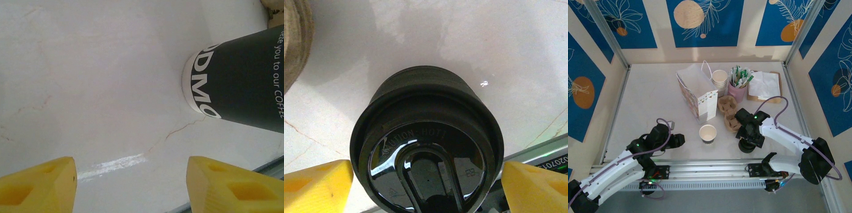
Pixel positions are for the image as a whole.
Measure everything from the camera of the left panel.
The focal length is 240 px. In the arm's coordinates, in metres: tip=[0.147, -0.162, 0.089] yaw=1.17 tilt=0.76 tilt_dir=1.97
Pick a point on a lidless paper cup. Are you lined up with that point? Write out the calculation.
Lidless paper cup: pixel (249, 86)
Spot straight below the gripper: (66, 139)
Gap right in the picture ≈ 0.098 m
Gap up in the picture ≈ 0.033 m
Picture right, in the arm's axes = (cos(yaw), sin(yaw)) = (cos(1.17), sin(1.17)) = (0.390, 0.921)
Picture up, in the arm's axes = (-sin(yaw), cos(yaw)) = (-0.921, 0.390)
Move = gap right × picture right + gap up × picture up = 0.098 × (0.390, 0.921) + 0.033 × (-0.921, 0.390) = (0.008, 0.103) m
New position = tip + move = (0.147, -0.162) + (0.008, 0.103) = (0.155, -0.059) m
Length of the move = √(0.008² + 0.103²) = 0.103 m
Lined up (within 0.02 m)? 0.103 ≥ 0.02, so no
